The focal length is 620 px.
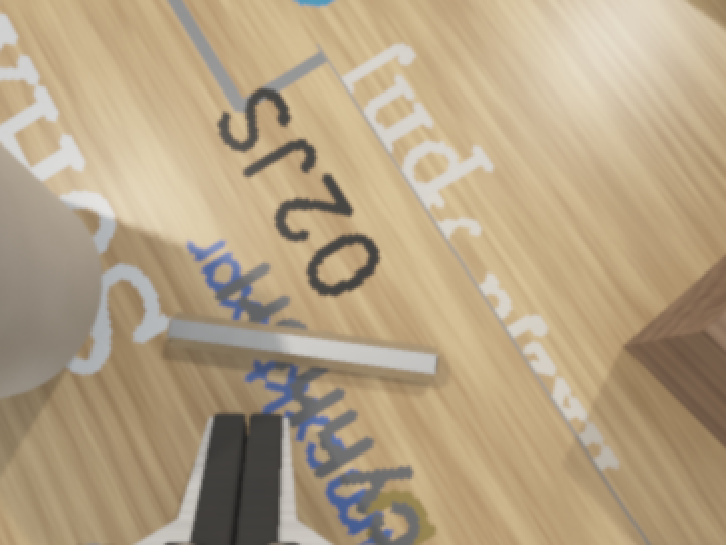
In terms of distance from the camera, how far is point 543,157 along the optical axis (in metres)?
0.158

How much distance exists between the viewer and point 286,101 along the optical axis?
6.44 inches

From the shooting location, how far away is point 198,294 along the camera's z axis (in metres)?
0.155

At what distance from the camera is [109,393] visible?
15.1 cm

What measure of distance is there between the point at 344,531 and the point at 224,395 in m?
0.043

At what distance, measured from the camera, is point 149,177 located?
0.528 feet

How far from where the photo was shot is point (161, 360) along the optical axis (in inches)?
5.97

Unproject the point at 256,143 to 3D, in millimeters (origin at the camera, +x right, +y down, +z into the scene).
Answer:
(-28, -33, 162)

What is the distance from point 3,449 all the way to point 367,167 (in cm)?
11.7

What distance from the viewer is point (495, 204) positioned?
15.6 centimetres

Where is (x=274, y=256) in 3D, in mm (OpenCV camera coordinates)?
(-23, -4, 156)

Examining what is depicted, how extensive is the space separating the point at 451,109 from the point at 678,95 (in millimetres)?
54

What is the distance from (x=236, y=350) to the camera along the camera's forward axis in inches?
5.75

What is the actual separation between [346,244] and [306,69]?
0.159 ft

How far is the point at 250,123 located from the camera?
0.534 ft

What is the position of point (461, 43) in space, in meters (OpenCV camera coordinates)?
(0.025, -0.059, 0.165)
